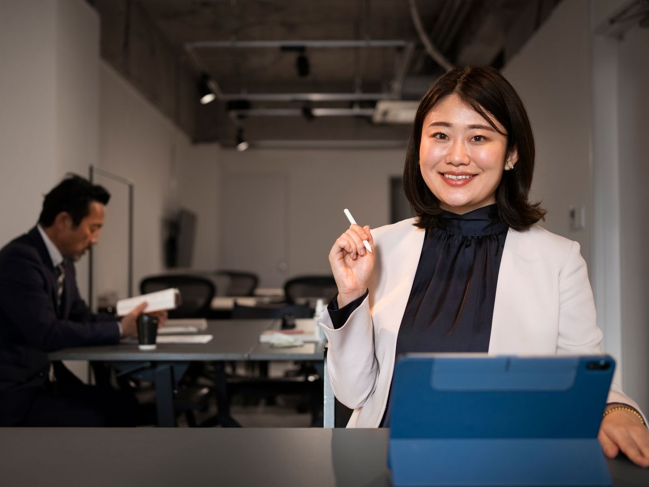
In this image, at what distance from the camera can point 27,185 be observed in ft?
14.3

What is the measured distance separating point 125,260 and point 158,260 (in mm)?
1678

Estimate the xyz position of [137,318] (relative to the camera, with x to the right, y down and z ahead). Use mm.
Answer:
(-839, 338, 2949)

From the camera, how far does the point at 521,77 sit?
5.77 metres

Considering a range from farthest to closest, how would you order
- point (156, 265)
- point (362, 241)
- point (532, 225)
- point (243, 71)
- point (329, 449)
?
point (243, 71)
point (156, 265)
point (532, 225)
point (362, 241)
point (329, 449)

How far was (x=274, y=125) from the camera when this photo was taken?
434 inches

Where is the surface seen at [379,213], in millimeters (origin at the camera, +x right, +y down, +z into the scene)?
(909, -492, 10852)

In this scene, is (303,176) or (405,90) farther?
(303,176)

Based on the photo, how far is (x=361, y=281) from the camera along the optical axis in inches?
53.9

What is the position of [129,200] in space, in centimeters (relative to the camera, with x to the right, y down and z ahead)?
(-199, -44, 672)

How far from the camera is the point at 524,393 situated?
79 cm

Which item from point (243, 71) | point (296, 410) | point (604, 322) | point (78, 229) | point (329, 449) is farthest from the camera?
point (243, 71)

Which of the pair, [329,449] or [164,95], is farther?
[164,95]

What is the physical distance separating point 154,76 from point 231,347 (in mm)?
5731

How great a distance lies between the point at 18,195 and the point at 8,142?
0.36m

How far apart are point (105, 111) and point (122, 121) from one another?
1.64 feet

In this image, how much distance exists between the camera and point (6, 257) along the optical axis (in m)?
2.80

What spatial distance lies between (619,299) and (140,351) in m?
2.85

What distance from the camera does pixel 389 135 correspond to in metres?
11.1

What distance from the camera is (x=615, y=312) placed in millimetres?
4016

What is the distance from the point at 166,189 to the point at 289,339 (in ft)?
19.9

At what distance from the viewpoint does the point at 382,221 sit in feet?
35.1

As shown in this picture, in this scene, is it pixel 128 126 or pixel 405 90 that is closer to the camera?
pixel 128 126
